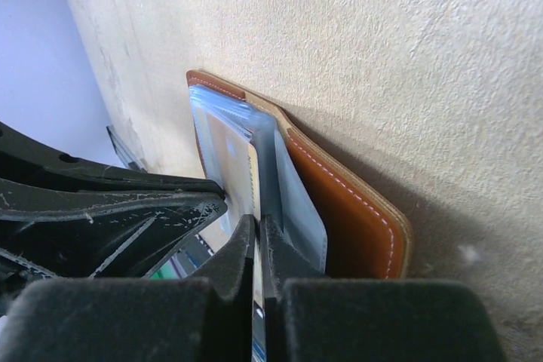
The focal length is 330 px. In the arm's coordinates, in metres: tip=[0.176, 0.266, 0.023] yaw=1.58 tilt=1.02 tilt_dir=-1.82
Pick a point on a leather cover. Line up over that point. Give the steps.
Leather cover: pixel (369, 233)
Where the gripper would land: (287, 206)
Gap right in the image ≈ 0.049 m
Gap up in the image ≈ 0.030 m, ignoring height (the point only appears below the landing spot because of the viewpoint)
Image right, in the arm's axes = (cos(yaw), sin(yaw)) = (cos(1.58), sin(1.58)) = (-0.009, 1.000)
Image up, in the arm's axes = (-sin(yaw), cos(yaw)) = (-1.000, -0.009)
Move = gap right × image right + gap up × image up = 0.049 × (-0.009, 1.000) + 0.030 × (-1.000, -0.009) = (-0.030, 0.049) m
Goal = tip + move = (0.176, 0.266) + (-0.030, 0.049) = (0.146, 0.315) m
Length of the move = √((-0.030)² + 0.049²) = 0.057 m
Lined up before the move (within 0.02 m)? 0.057 ≥ 0.02, so no
